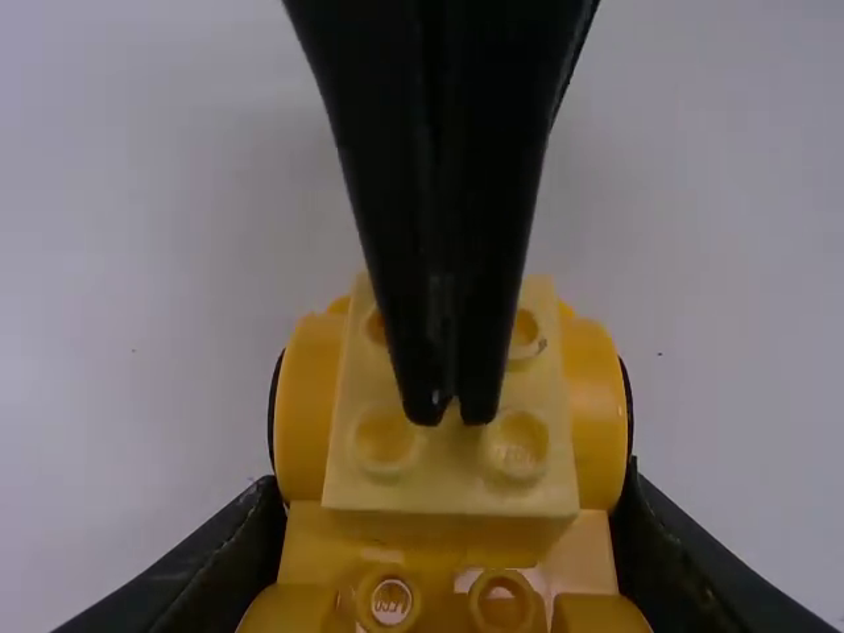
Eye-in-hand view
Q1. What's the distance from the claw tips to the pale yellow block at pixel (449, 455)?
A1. roughly 1.2 in

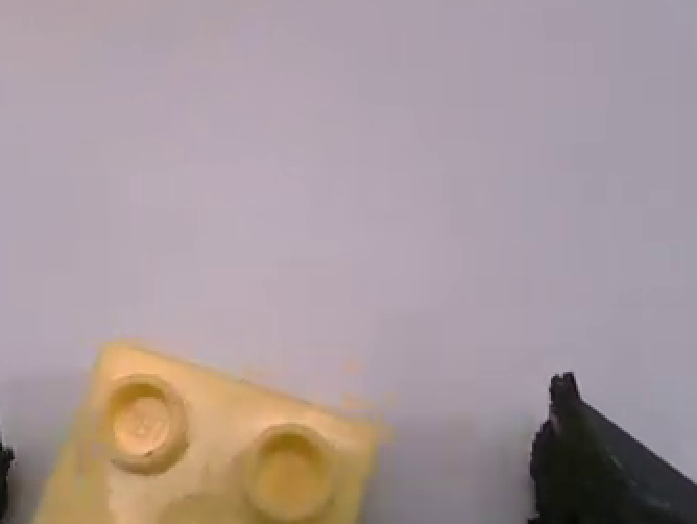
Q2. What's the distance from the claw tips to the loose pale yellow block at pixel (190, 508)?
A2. roughly 0.6 in

